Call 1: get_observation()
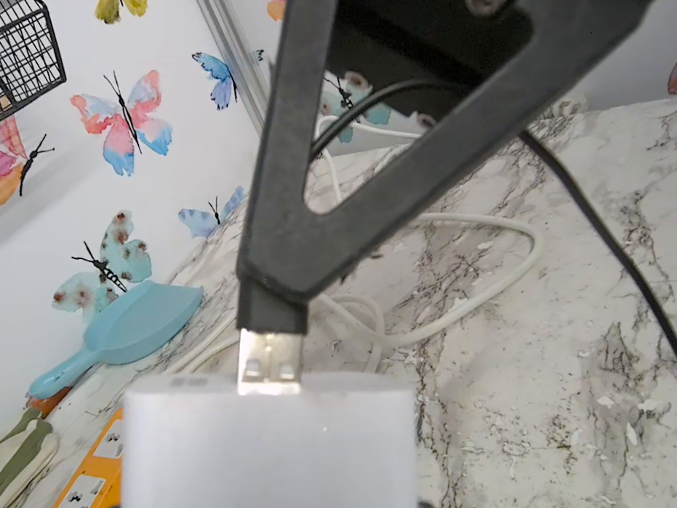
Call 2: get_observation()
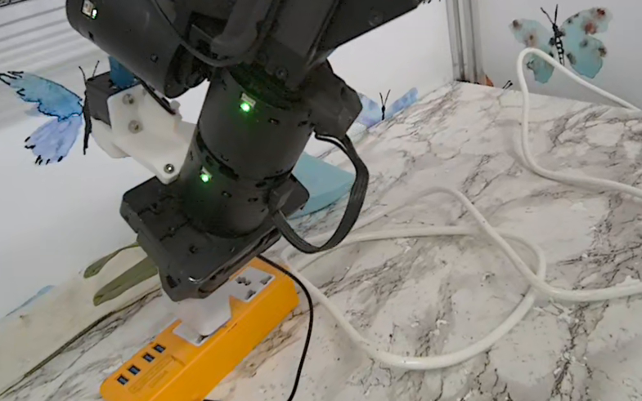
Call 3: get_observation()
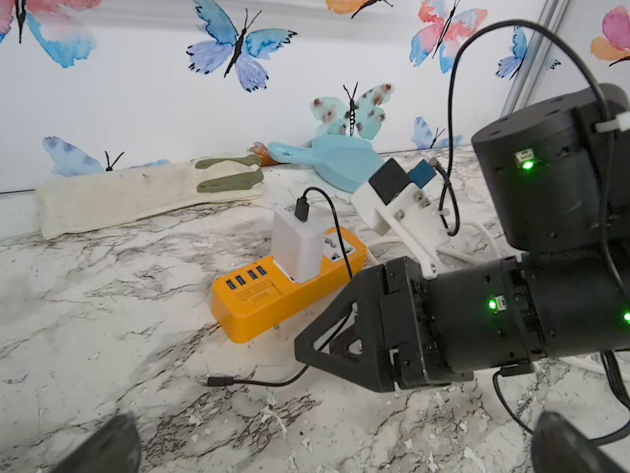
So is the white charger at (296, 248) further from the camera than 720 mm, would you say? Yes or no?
No
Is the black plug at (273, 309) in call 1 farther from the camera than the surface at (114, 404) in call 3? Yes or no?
No
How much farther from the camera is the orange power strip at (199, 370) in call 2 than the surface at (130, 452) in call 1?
334 mm
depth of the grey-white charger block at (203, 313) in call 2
428 mm
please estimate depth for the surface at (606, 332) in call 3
181 mm
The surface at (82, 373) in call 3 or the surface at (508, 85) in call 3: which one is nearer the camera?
The surface at (82, 373) in call 3
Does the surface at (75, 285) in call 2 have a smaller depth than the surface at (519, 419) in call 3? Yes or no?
No
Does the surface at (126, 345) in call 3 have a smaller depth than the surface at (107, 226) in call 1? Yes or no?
Yes
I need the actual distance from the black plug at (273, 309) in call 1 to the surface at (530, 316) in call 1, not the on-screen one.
347 mm
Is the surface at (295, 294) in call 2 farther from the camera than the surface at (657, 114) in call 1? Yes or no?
No
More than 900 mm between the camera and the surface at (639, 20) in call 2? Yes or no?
No
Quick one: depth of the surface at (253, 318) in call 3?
342 mm
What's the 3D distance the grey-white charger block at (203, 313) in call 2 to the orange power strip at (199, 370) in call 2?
42 mm
